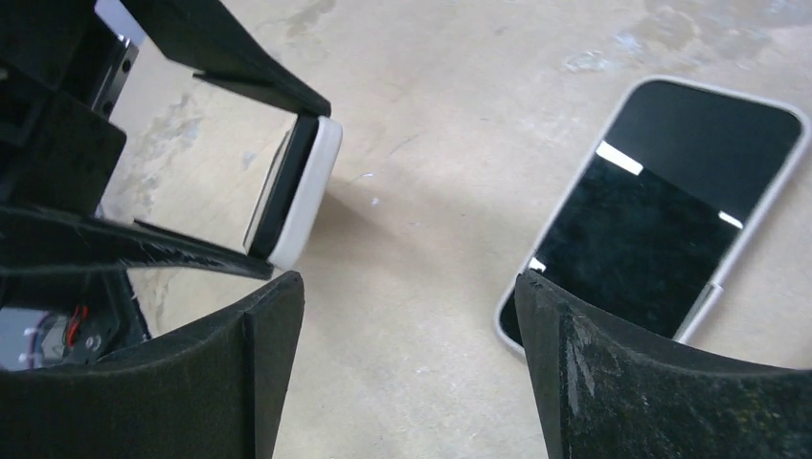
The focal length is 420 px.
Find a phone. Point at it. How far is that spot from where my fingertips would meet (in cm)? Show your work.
Where the fingertips would meet: at (409, 278), depth: about 15.0 cm
Phone: at (694, 155), depth: about 18.3 cm
Ahead = object depth - fingertip depth = 18.3 - 15.0 = 3.3 cm
Right of the fingertips: about 12.7 cm
Down from the fingertips: about -5.1 cm
Straight-line distance = sqrt(ahead^2 + right^2 + down^2) = sqrt(3.3^2 + 12.7^2 + (-5.1)^2) = 14.1 cm
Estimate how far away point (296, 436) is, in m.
0.265
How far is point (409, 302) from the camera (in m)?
0.249
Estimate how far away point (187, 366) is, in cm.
7.3
